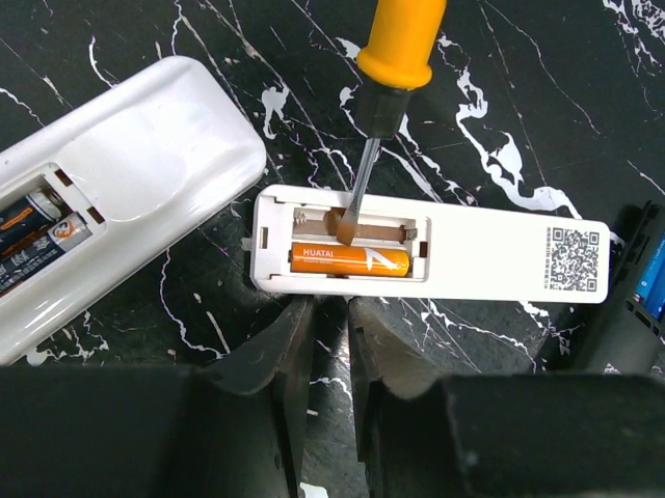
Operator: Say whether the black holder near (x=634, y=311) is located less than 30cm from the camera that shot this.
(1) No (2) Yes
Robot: (2)
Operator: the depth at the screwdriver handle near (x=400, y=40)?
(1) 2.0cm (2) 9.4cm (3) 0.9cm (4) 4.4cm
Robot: (2)
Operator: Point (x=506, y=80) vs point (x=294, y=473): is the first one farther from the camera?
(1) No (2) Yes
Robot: (2)
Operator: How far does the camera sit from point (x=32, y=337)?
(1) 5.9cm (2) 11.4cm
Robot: (2)
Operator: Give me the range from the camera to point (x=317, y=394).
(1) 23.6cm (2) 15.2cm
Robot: (2)
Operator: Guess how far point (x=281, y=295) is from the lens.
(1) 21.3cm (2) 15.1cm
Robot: (2)
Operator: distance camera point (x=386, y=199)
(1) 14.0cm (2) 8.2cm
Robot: (1)
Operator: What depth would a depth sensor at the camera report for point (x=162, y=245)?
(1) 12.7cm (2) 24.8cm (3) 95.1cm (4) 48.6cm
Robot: (1)
